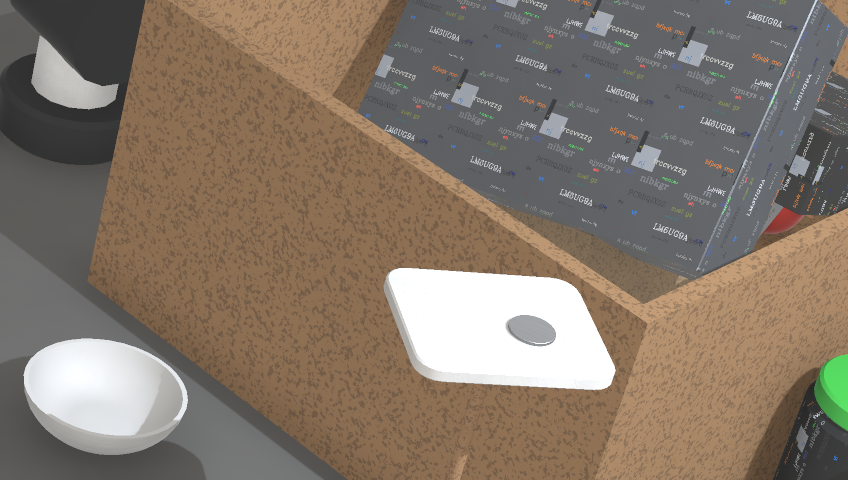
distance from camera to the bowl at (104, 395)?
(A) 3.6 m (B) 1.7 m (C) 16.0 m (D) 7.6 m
(B) 1.7 m
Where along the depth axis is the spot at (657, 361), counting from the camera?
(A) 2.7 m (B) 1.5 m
(B) 1.5 m
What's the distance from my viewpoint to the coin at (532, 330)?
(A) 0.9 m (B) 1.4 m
(B) 1.4 m
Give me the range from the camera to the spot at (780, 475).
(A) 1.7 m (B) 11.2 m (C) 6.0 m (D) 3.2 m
(A) 1.7 m
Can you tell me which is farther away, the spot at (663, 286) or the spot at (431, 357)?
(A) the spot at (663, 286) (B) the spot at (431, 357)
(A) the spot at (663, 286)
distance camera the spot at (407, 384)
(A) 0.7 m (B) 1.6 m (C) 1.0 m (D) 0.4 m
(B) 1.6 m
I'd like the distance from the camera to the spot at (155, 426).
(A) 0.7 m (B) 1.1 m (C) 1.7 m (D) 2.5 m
(C) 1.7 m
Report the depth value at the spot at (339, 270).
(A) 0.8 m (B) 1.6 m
(B) 1.6 m
